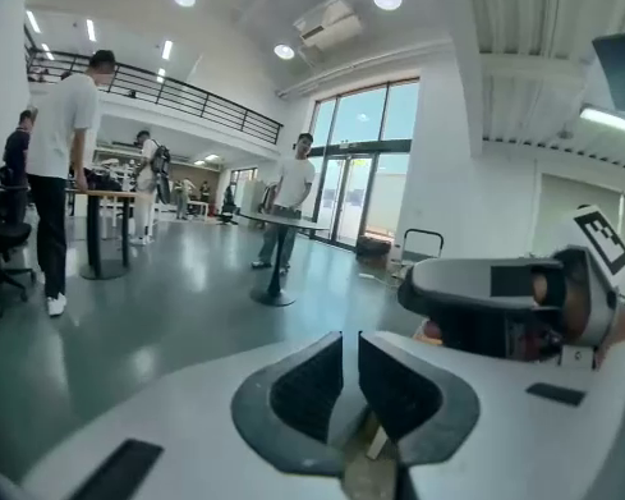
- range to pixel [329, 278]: 263.9 centimetres
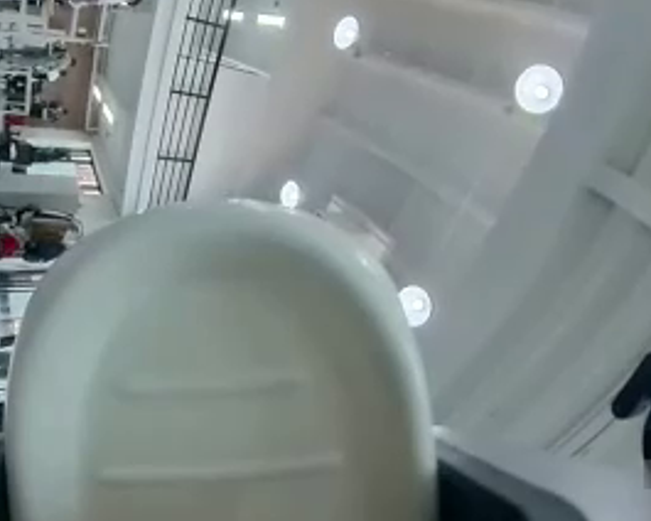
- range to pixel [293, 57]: 663.3 centimetres
